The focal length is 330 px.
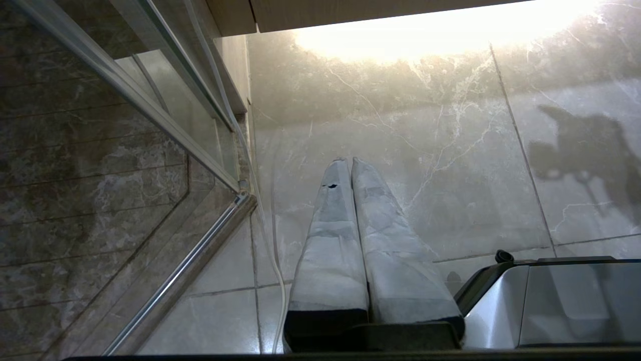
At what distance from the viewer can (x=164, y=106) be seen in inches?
13.09

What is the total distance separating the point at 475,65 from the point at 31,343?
100.3 cm

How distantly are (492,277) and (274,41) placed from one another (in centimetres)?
63.4

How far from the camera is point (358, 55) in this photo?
2.365 feet

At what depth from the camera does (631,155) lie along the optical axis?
0.668 metres

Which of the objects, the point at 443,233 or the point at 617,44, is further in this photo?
the point at 617,44

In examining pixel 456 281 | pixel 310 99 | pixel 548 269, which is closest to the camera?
pixel 548 269

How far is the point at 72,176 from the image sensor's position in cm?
61.3

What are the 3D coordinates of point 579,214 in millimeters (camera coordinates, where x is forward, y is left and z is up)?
(633, -524, -59)

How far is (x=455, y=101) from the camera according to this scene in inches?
27.28

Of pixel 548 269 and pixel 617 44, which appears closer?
pixel 548 269

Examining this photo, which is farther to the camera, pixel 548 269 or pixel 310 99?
pixel 310 99

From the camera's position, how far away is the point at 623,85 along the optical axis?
0.708 metres

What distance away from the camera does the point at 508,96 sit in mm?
697

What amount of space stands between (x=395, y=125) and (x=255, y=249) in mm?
381

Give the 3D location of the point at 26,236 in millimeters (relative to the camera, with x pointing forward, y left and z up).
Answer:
(584, 524, -93)

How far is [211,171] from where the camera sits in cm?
44.9

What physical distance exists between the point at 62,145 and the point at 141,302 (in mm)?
353

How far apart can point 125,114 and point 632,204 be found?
1.040 meters

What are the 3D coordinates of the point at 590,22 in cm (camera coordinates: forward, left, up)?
(74.9, -64.6, 38.1)

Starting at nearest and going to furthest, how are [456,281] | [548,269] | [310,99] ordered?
[548,269]
[456,281]
[310,99]

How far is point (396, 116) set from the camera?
2.239 ft

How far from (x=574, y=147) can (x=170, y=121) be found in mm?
773
